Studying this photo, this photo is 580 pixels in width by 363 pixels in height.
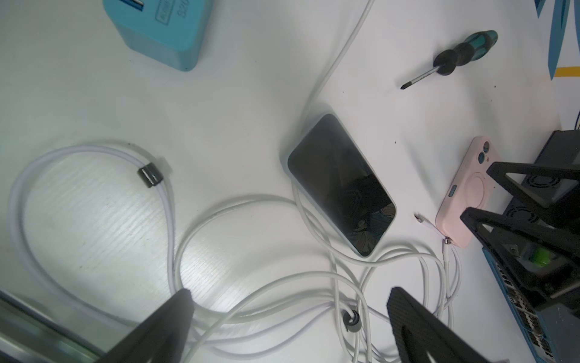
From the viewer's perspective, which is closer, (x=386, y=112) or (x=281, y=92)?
(x=281, y=92)

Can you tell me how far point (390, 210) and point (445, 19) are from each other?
0.788 ft

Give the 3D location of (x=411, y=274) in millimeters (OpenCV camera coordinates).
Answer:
(162, 117, 270)

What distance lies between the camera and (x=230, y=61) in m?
0.167

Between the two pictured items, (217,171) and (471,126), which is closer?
(217,171)

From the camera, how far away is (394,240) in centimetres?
25.5

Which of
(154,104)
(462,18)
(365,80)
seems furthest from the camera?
(462,18)

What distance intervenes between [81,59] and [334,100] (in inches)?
7.78

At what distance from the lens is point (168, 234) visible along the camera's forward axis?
15.8 cm

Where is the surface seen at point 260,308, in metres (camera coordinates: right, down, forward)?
(-0.027, 0.112, 0.190)

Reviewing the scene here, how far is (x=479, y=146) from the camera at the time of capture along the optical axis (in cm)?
29.1

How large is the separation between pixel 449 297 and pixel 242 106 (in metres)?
0.389

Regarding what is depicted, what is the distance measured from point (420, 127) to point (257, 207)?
0.225 m

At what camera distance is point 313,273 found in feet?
0.687

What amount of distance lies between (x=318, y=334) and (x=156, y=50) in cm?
28.0

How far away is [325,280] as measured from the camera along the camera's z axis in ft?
0.721

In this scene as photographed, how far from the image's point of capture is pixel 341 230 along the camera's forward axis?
0.682 feet

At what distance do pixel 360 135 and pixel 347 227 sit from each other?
94mm

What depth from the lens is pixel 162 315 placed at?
2.88 inches

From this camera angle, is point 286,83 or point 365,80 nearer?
point 286,83

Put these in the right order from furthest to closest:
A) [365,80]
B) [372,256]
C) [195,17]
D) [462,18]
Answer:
1. [462,18]
2. [372,256]
3. [365,80]
4. [195,17]

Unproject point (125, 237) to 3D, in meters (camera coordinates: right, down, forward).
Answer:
(-0.121, 0.039, 0.149)

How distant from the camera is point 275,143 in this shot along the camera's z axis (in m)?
0.186
